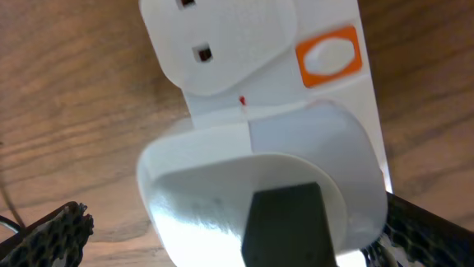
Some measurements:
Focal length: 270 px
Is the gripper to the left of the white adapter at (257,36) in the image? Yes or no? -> yes
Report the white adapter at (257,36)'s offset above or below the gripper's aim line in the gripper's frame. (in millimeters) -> 59 millimeters up
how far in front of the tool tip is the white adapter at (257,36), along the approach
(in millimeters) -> 18 millimeters
